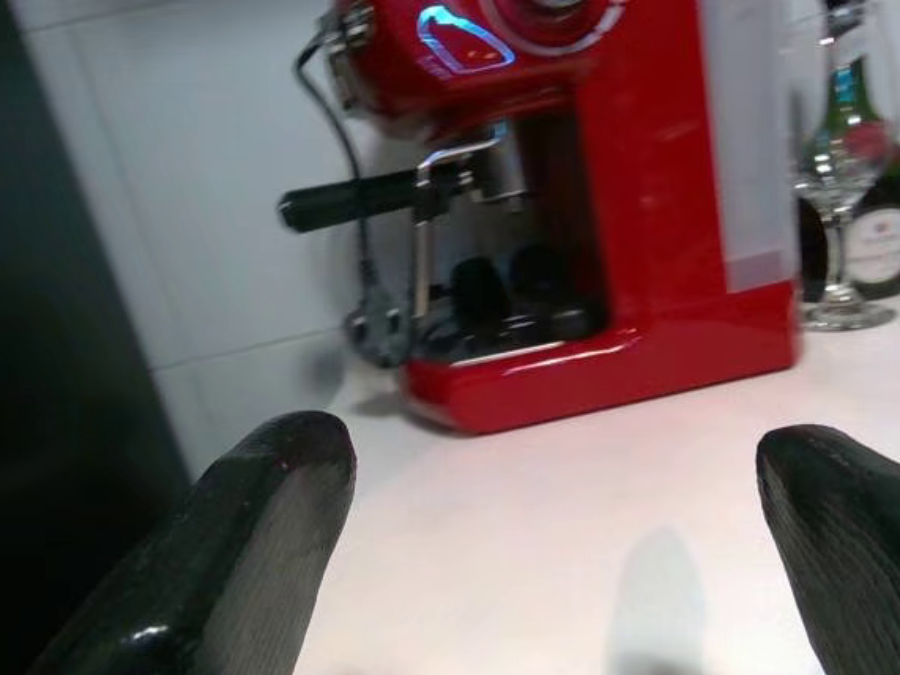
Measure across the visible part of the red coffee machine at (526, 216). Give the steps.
Actual size ≈ 31.6 cm
Opposite edges: (282, 216), (790, 216)
Apparent size = 790 - 282 = 508 px
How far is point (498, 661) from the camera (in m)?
0.190
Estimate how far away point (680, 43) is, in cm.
32.6
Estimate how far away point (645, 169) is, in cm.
34.4
